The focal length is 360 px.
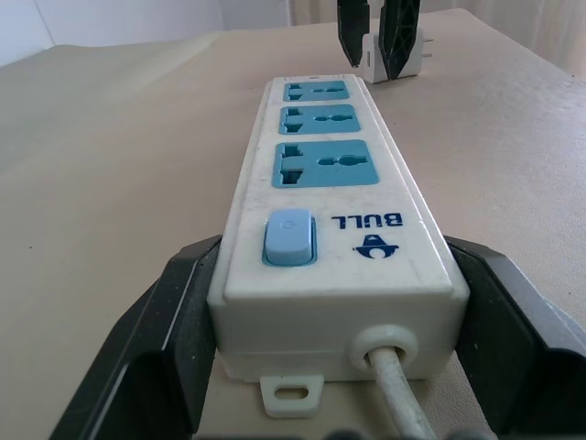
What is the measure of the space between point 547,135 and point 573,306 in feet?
0.457

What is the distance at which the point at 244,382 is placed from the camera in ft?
0.334

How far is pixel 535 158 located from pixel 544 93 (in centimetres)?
11.0

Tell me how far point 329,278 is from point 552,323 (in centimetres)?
4.1

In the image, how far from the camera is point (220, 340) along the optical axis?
0.279 feet

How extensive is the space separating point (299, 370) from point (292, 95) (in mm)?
148

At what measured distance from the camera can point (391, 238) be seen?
0.292ft

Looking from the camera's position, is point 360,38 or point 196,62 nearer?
point 360,38

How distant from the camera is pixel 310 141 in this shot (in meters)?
0.143

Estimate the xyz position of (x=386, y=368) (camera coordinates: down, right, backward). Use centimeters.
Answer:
(3.3, 2.1, -8.1)

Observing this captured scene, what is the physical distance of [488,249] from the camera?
83 mm

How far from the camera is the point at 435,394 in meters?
0.092

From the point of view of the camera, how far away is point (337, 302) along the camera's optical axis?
0.254ft

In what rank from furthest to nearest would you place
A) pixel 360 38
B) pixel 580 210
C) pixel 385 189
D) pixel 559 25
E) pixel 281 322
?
pixel 559 25, pixel 360 38, pixel 580 210, pixel 385 189, pixel 281 322

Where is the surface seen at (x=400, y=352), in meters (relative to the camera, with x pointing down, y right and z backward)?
(0.031, 0.026, -0.086)

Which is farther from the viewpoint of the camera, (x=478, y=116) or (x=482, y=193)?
(x=478, y=116)

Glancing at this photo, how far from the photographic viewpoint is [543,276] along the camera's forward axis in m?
0.122

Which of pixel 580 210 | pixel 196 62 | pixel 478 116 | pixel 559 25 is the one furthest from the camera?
pixel 559 25

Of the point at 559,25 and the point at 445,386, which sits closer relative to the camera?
the point at 445,386

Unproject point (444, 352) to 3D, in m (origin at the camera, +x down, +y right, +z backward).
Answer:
(0.031, 0.036, -0.086)

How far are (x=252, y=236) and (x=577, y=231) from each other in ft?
0.427

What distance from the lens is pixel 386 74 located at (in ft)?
1.024

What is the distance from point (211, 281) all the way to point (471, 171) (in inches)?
6.16
